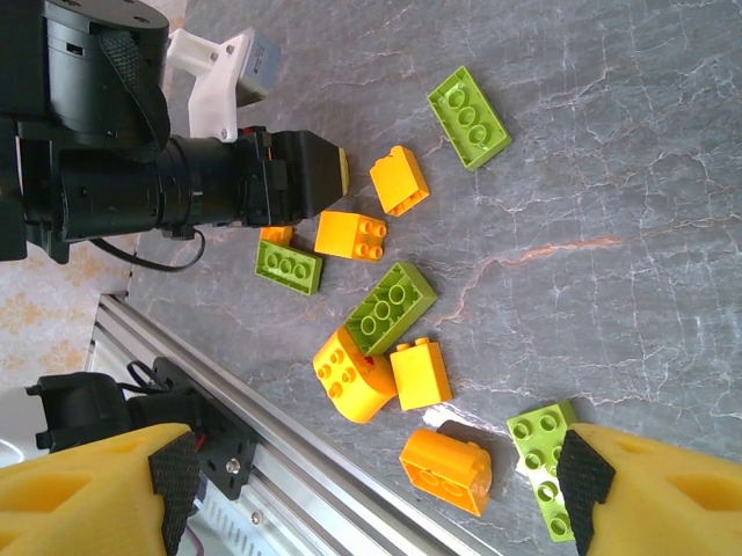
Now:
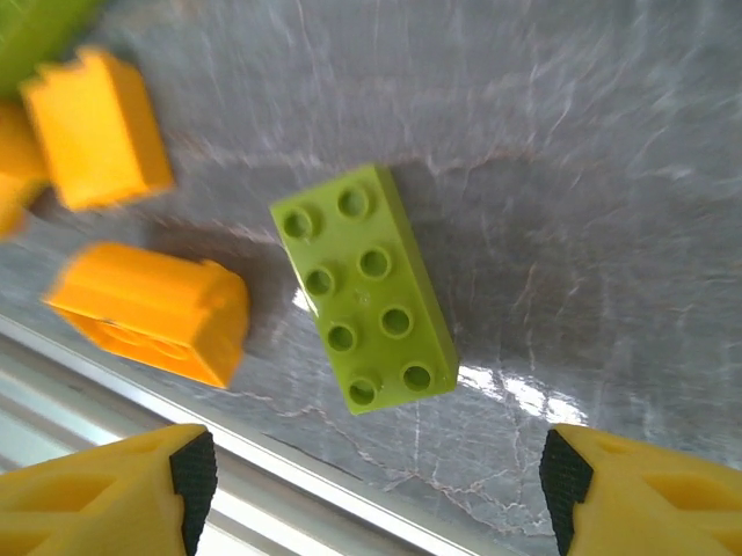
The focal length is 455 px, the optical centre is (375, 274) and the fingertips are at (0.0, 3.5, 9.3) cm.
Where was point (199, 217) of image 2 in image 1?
[466, 417]
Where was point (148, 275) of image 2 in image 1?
[448, 449]
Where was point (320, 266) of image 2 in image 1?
[532, 454]
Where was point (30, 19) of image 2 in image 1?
[396, 326]
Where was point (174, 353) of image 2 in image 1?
[455, 492]
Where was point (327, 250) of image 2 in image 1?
[535, 445]
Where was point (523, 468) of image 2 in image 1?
out of view
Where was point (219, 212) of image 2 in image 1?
[476, 415]
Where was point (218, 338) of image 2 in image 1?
[480, 486]
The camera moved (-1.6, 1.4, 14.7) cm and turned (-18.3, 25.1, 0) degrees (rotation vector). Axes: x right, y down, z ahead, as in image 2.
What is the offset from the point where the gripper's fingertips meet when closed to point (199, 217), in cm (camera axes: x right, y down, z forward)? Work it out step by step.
In image 1: (466, 417)
Lens distortion: small
Without the rotation = (466, 417) rotated by (18.3, -25.1, 0) degrees = (262, 266)
Shift in x = 262 - 199 = 63 px
Pixels from centre = 262 - 375 = -113 px
Depth = (focal length * move right - pixels from centre * move ahead) / shift = (455 * (-1.6) - (-113) * 14.7) / 63 = (-728 - (-1661.1)) / 63 = 933.1 / 63 = 14.8 cm
Right of the camera = (x - centre x) * depth / focal length = (199 - 375) * 14.8 / 455 = -5.7 cm
Down from the camera = (y - centre y) * depth / focal length = (217 - 274) * 14.8 / 455 = -1.9 cm
Offset = (right, down, depth) - fingertips = (-5.7, -1.9, 14.8) - (0.0, 3.5, 9.3) = (-5.7, -5.4, 5.5) cm
Between the fingers? no
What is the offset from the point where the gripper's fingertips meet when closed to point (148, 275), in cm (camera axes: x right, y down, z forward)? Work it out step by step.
In image 1: (448, 449)
Lens distortion: small
Without the rotation = (448, 449) rotated by (18.3, -25.1, 0) degrees = (245, 296)
Shift in x = 245 - 148 = 97 px
Pixels from centre = 245 - 375 = -130 px
Depth = (focal length * move right - pixels from centre * move ahead) / shift = (455 * (-1.6) - (-130) * 14.7) / 97 = (-728 - (-1911)) / 97 = 1183 / 97 = 12.2 cm
Right of the camera = (x - centre x) * depth / focal length = (148 - 375) * 12.2 / 455 = -6.1 cm
Down from the camera = (y - centre y) * depth / focal length = (275 - 274) * 12.2 / 455 = 0.0 cm
Offset = (right, down, depth) - fingertips = (-6.1, 0.0, 12.2) - (0.0, 3.5, 9.3) = (-6.1, -3.5, 2.9) cm
Between the fingers? no
